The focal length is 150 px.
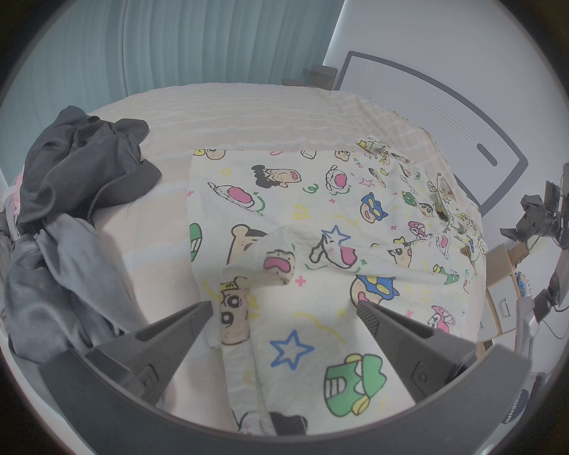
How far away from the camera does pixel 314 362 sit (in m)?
0.076

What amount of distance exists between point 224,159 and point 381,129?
0.657 metres

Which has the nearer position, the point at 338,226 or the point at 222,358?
the point at 222,358

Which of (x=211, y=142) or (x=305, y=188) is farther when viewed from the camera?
(x=211, y=142)

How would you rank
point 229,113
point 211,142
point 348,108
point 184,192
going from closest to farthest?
point 184,192 → point 211,142 → point 229,113 → point 348,108

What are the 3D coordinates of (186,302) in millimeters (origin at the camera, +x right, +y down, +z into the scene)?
(-68, 53, 90)

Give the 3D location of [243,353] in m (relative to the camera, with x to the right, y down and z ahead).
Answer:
(-0.025, 0.077, 0.077)

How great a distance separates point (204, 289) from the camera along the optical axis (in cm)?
9.4

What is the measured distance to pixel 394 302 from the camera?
0.353 feet

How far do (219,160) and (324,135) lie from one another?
257mm

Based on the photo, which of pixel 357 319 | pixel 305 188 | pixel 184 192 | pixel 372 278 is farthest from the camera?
pixel 305 188

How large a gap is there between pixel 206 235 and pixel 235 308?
6.1cm

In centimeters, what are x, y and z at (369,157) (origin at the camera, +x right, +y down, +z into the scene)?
(17.4, -14.4, 27.2)

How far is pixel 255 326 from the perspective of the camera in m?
0.085

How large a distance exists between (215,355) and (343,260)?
0.336 feet

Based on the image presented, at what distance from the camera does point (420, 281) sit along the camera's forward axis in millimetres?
127

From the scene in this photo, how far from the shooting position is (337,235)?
5.69 inches

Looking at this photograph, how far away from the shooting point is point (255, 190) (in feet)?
0.525

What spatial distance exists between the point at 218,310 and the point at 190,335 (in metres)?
0.026

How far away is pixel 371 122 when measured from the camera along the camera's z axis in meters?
0.535

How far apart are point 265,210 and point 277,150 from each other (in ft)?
0.439

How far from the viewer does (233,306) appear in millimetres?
90
